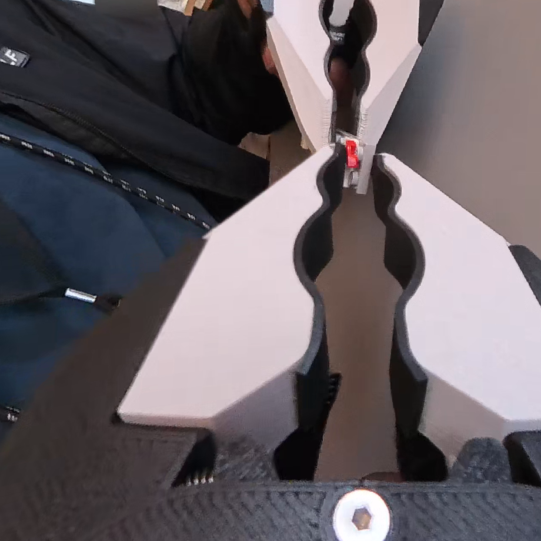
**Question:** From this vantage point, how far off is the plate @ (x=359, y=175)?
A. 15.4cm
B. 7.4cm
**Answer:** A.

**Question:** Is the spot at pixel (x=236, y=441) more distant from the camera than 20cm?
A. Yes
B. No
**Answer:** B.

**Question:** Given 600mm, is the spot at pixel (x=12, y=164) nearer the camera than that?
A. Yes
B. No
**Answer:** A.

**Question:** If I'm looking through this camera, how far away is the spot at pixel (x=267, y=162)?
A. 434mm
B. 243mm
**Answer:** A.

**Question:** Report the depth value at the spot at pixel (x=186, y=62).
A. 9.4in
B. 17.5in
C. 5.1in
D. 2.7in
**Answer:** B.

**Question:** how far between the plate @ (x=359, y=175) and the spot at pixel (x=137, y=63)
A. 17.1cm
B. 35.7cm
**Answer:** B.

